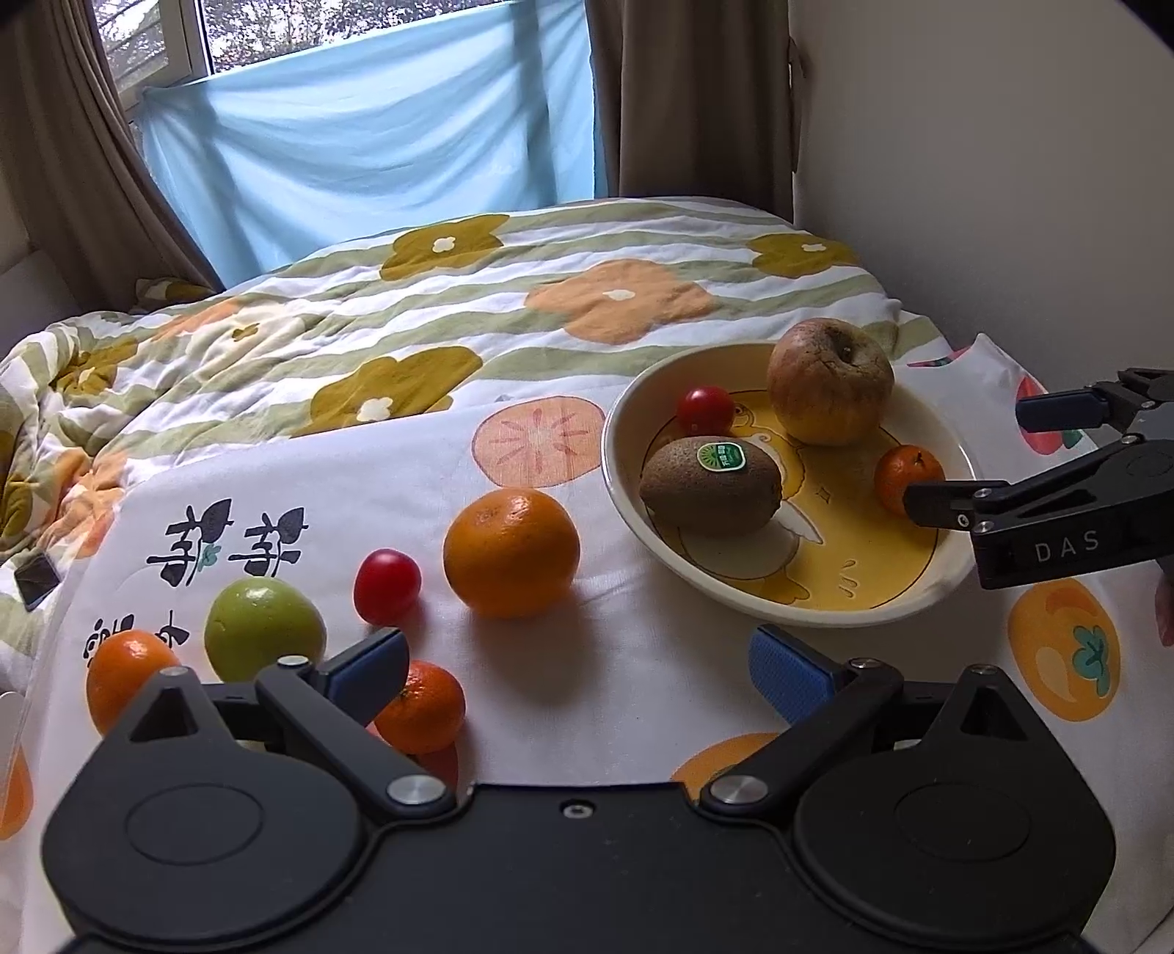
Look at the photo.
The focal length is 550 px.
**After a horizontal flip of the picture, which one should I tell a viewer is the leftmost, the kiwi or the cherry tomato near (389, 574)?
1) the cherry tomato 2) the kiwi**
2) the kiwi

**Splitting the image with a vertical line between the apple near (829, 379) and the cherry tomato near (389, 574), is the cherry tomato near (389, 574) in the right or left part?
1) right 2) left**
2) left

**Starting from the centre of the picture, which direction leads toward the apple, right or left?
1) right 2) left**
1) right

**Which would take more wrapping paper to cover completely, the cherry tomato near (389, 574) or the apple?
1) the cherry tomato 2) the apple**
2) the apple

